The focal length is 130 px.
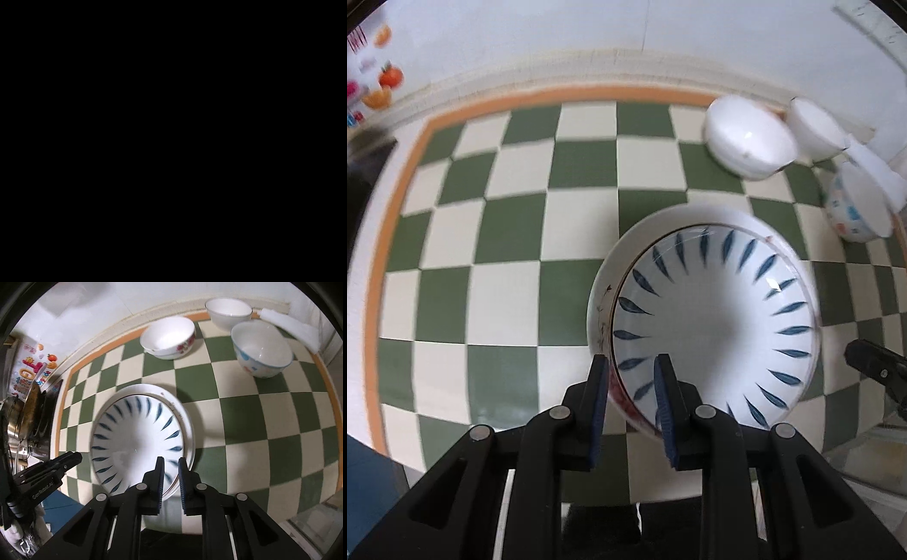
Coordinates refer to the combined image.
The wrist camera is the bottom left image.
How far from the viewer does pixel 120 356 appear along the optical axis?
32.1cm

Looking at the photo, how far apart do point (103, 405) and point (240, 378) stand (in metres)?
0.266

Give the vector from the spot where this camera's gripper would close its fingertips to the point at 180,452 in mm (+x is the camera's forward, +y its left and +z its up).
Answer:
(53, -12, 1)

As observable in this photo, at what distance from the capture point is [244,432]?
0.624ft

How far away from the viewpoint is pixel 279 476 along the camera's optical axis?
15.3 cm

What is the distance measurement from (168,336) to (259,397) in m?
0.245

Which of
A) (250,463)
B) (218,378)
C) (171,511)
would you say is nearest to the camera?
(250,463)

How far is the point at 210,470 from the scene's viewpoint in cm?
19.6

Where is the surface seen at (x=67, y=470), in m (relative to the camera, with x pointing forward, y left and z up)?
(0.138, 0.147, -0.062)

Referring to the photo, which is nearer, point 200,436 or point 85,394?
point 200,436

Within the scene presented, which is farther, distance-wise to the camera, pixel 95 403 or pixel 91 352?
pixel 91 352

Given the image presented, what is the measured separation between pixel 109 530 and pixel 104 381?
35.6 cm

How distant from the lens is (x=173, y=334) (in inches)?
10.29

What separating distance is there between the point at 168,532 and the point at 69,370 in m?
0.723

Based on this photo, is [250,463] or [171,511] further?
[171,511]

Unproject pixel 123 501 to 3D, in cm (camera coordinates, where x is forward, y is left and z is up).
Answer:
(6.9, 2.9, -4.6)

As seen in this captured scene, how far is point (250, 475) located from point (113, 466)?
9.41 inches

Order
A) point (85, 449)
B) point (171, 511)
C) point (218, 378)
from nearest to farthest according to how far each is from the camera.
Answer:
point (171, 511), point (218, 378), point (85, 449)

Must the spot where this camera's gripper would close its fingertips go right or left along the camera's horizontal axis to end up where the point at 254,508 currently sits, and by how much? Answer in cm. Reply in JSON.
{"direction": "right", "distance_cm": 4.6}

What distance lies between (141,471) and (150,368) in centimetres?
21.4

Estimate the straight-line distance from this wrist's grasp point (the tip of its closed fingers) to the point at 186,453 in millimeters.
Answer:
53

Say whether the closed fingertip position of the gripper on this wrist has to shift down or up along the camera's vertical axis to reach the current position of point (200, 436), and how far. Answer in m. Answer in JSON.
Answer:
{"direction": "up", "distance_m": 0.021}

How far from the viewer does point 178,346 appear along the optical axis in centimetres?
20.1

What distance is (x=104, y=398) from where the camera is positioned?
0.303 metres

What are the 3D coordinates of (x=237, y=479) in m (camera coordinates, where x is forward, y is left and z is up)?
(0.179, -0.104, -0.083)

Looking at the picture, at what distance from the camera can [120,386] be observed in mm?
292

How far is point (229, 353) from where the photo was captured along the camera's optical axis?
222 mm
